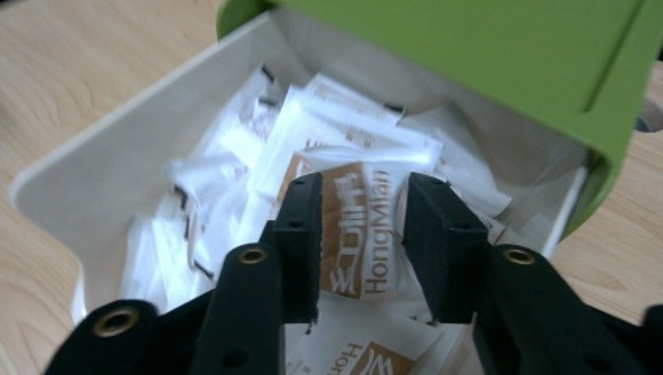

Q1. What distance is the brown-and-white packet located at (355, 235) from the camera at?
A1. About 112 mm.

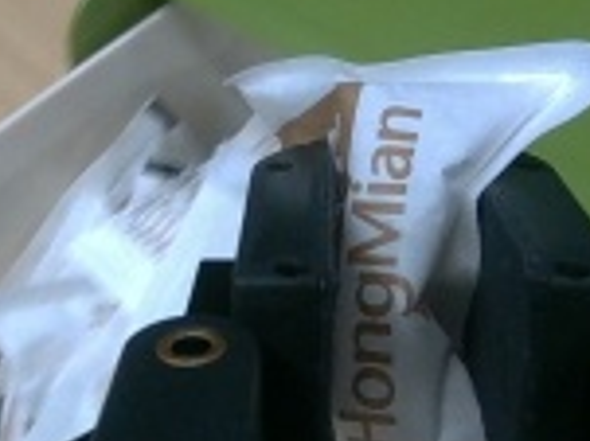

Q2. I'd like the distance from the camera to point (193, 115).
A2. Point (193, 115) sits about 208 mm away.

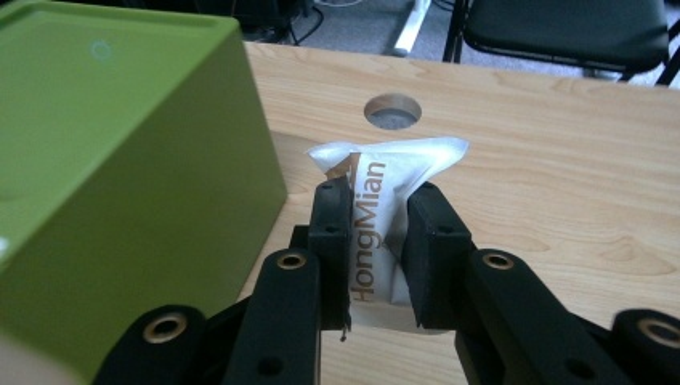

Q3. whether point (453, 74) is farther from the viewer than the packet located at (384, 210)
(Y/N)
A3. Y.

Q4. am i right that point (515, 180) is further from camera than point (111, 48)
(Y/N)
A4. Y.

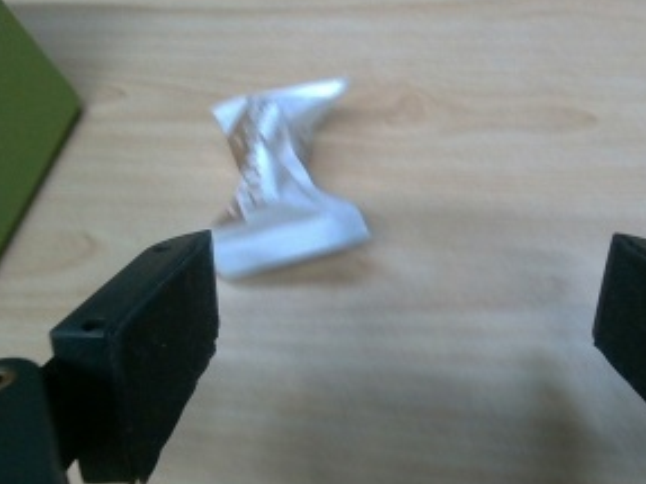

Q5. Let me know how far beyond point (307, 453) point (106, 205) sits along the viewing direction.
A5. Just about 47 mm.

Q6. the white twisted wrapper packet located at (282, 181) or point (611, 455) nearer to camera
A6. It looks like point (611, 455) is nearer.

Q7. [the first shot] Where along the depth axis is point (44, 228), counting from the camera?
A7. Maybe 113 mm.

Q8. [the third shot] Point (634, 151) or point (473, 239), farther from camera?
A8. Point (634, 151).

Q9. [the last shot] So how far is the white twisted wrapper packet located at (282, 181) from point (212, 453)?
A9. I get 76 mm.

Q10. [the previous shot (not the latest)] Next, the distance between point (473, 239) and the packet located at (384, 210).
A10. Best guess: 152 mm.

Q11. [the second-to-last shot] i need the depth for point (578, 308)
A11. About 192 mm.

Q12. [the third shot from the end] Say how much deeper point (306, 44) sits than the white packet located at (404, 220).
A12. Just about 75 mm.

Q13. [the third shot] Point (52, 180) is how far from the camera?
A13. Approximately 101 mm.

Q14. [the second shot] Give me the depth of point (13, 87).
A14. Its depth is about 341 mm.

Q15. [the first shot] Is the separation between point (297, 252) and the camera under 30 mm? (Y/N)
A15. N.

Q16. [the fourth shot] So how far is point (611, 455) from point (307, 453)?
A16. About 67 mm, straight-line.

